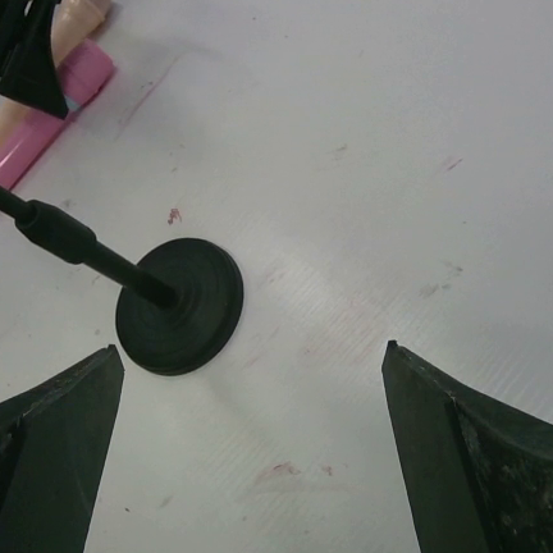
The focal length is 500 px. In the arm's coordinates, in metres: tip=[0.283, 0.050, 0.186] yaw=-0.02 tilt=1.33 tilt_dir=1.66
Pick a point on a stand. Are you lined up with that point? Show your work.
Stand: pixel (182, 297)
Going straight down, the gripper lands at: (382, 440)
Gap right in the image ≈ -0.136 m
Gap up in the image ≈ 0.110 m
Image right, in the arm's axes = (cos(yaw), sin(yaw)) = (cos(-0.02), sin(-0.02)) = (1.000, -0.020)
Image up, in the arm's axes = (-sin(yaw), cos(yaw)) = (0.020, 1.000)
Move = gap right * image right + gap up * image up = -0.136 * (1.000, -0.020) + 0.110 * (0.020, 1.000) = (-0.134, 0.113) m
New position = tip + move = (0.283, 0.050) + (-0.134, 0.113) = (0.149, 0.163) m
Length of the move = sqrt((-0.134)^2 + 0.113^2) = 0.175 m
Lined up (within 0.02 m)? 0.175 >= 0.02, so no
